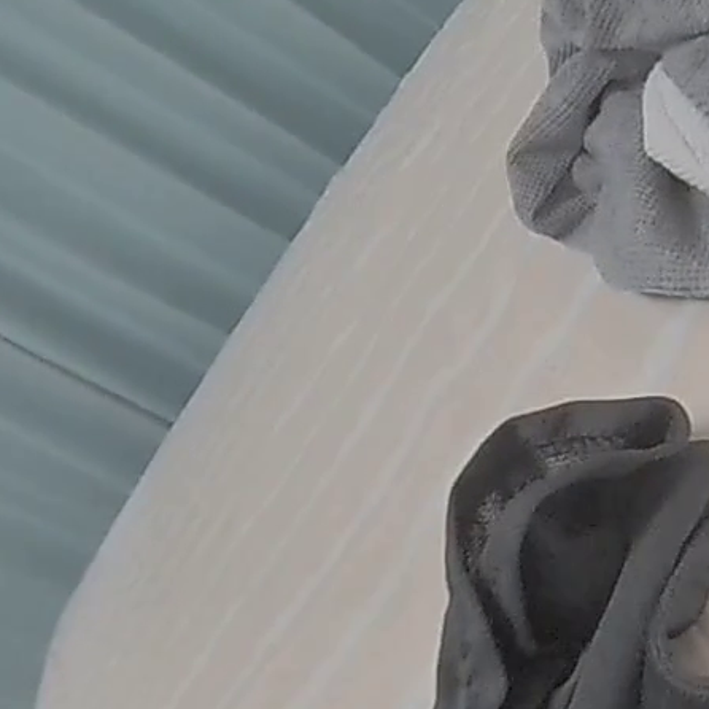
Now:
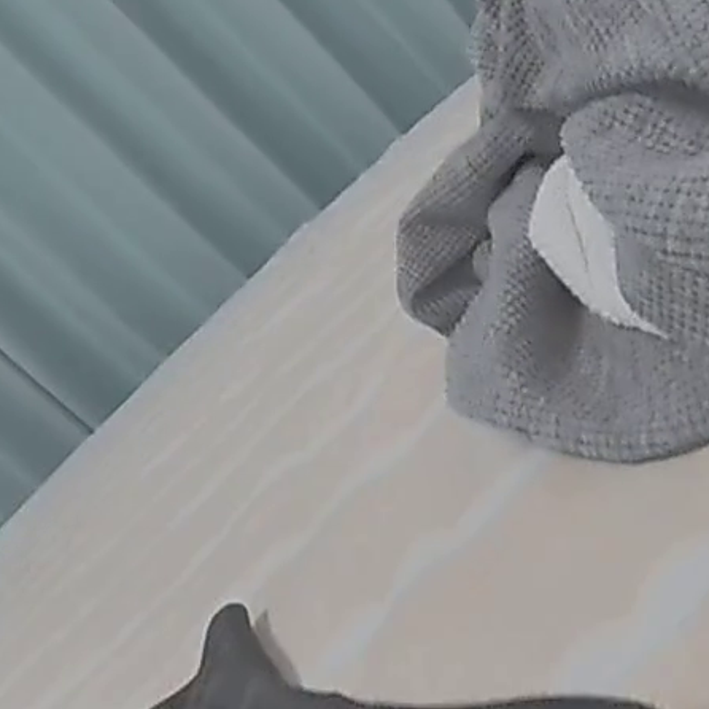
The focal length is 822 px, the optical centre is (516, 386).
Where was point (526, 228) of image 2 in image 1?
[640, 142]
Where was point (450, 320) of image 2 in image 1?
[568, 225]
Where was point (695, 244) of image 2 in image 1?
out of view
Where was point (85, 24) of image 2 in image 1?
[69, 39]
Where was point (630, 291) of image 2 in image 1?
out of view
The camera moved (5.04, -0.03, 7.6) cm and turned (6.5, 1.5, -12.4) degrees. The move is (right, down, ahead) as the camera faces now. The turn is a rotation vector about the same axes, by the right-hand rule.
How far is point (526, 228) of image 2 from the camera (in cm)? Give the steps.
Match in image 1: (640, 142)
Lens distortion: small
With the camera's turn undone = (640, 142) rotated by (-6.5, -1.5, 12.4) degrees = (654, 269)
Disparity in x = 654 - 526 = 128 px
Pixels from centre = 654 - 516 = 138 px
Depth = (focal length · move right - pixels from centre · move ahead) / disparity = (822 · 5.04 - 138 · 7.6) / 128 = (4142.88 - 1048.8) / 128 = 3094.08 / 128 = 24.2 cm
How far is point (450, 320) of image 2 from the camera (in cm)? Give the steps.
Match in image 1: (568, 225)
Lens distortion: small
With the camera's turn undone = (568, 225) rotated by (-6.5, -1.5, 12.4) degrees = (569, 332)
Disparity in x = 569 - 450 = 119 px
Pixels from centre = 569 - 516 = 53 px
Depth = (focal length · move right - pixels from centre · move ahead) / disparity = (822 · 5.04 - 53 · 7.6) / 119 = (4142.88 - 402.8) / 119 = 3740.08 / 119 = 31.4 cm
